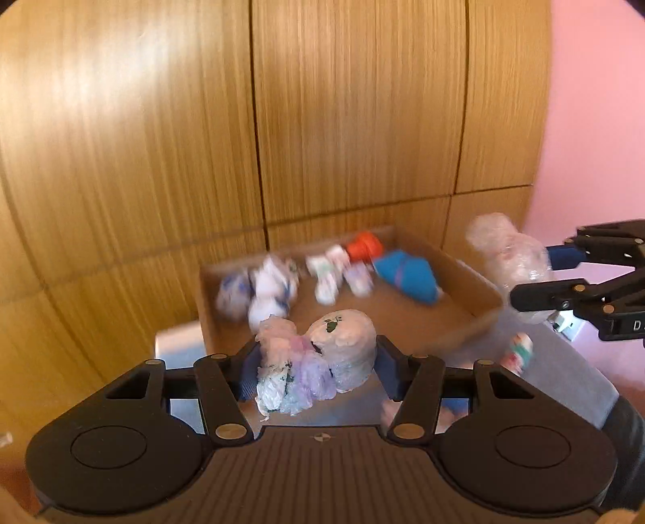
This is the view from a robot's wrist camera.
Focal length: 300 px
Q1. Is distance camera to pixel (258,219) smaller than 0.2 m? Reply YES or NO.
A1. NO

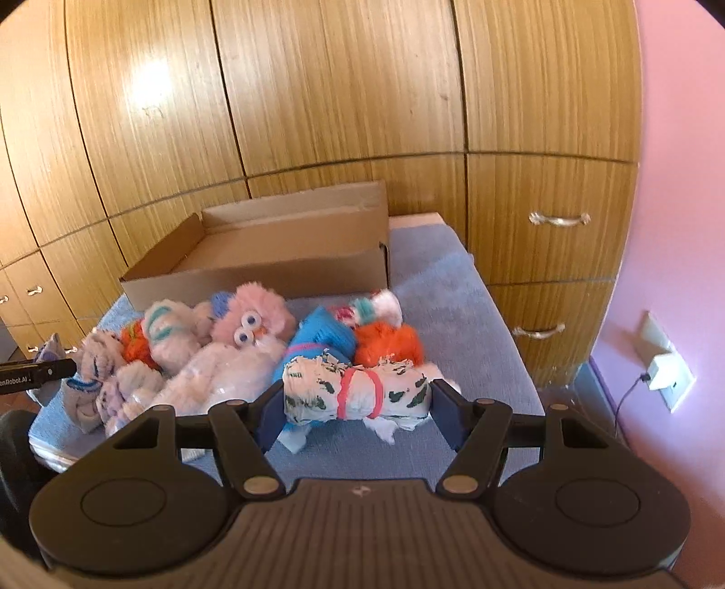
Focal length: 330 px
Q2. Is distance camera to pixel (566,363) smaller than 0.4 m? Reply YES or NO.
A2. NO

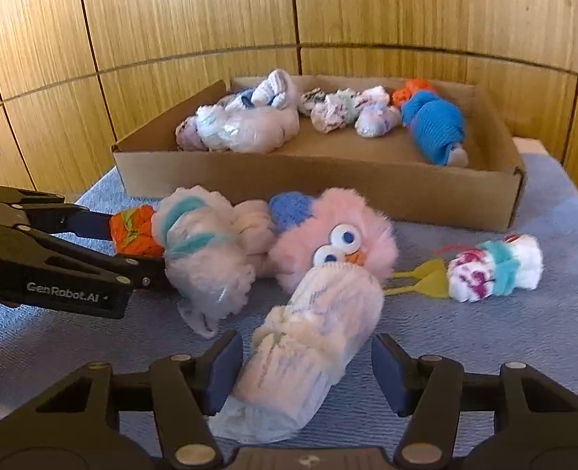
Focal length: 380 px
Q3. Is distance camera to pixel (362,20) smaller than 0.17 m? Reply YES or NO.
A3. NO

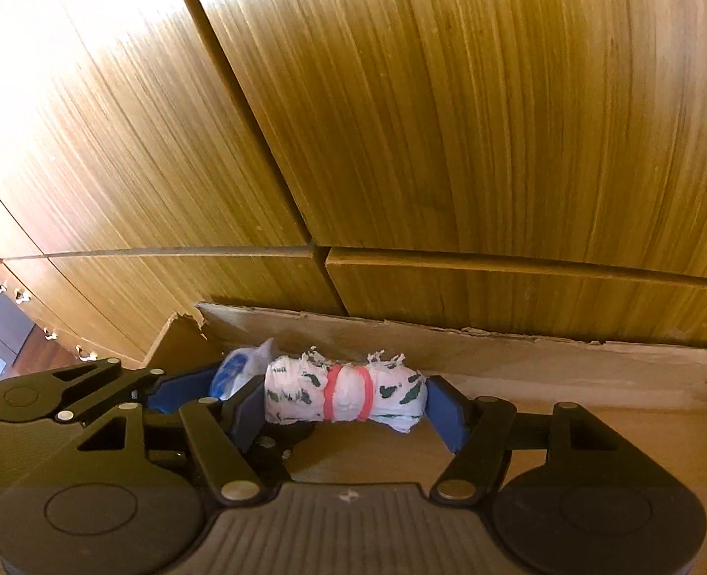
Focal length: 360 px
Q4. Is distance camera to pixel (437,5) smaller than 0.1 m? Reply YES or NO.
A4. YES

